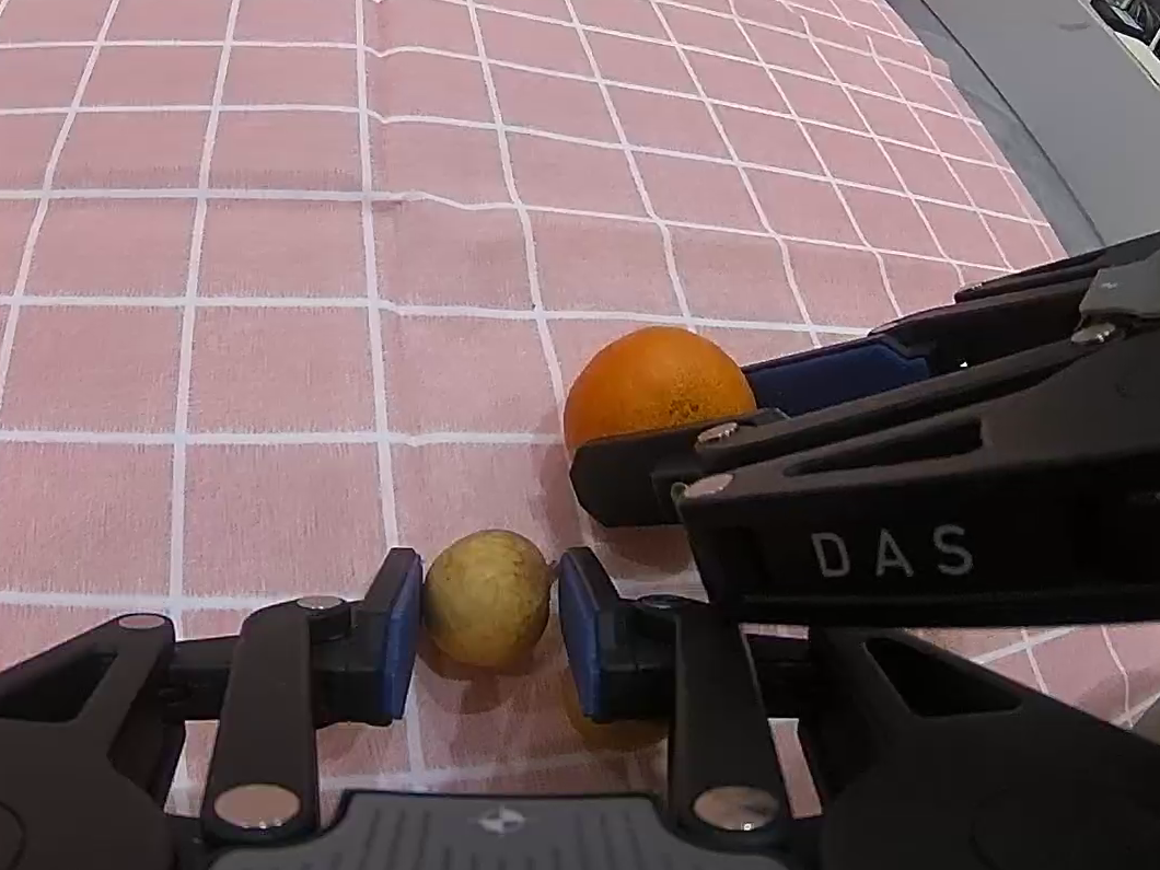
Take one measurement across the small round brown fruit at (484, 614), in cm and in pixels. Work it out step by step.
Physical size ≈ 2.6 cm
Opposite edges: (481, 666), (490, 530)
Apparent size = √((490 − 481)² + (666 − 530)²) = 136 px
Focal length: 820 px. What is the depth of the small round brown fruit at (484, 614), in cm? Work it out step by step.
Depth = focal length × physical size / apparent size = 820 × 2.6 / 136 = 15.7 cm
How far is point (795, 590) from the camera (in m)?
0.091
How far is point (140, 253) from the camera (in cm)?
20.3
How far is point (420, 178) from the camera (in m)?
0.245
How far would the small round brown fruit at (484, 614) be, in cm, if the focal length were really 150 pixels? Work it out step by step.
Depth = focal length × physical size / apparent size = 150 × 2.6 / 136 = 2.9 cm
